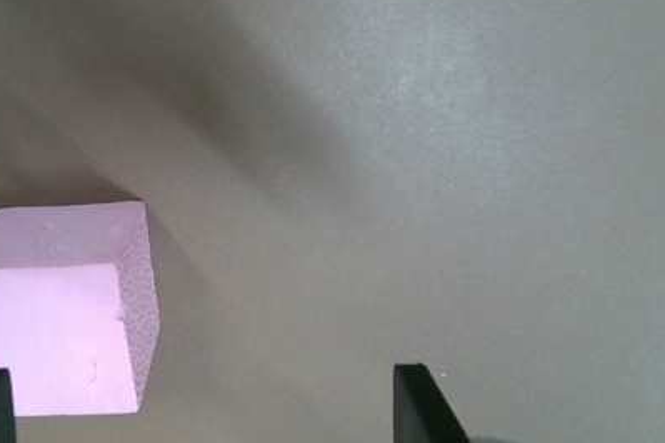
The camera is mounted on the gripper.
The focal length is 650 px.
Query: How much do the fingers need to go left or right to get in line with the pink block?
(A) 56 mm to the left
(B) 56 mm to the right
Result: (A) 56 mm to the left
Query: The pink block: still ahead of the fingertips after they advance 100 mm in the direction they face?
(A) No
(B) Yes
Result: (A) No
